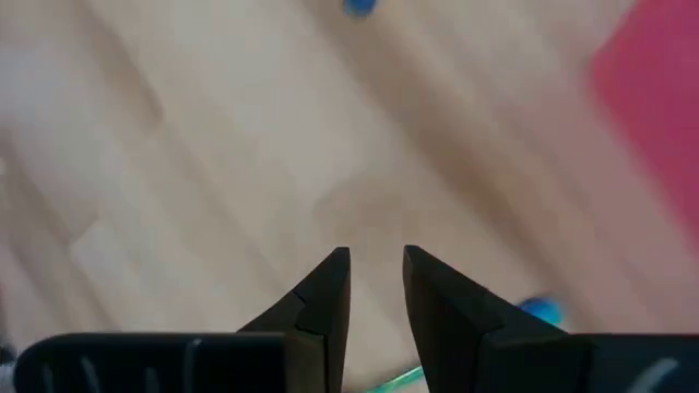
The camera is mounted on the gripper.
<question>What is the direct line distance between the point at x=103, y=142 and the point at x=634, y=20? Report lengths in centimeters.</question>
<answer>31.7</answer>
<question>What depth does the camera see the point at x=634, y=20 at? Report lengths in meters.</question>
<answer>0.159</answer>
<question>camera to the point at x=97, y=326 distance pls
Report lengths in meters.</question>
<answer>0.268</answer>
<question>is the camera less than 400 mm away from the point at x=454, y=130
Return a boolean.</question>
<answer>true</answer>
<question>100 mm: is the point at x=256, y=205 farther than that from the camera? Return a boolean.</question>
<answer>true</answer>
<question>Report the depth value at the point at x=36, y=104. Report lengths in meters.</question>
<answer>0.260</answer>
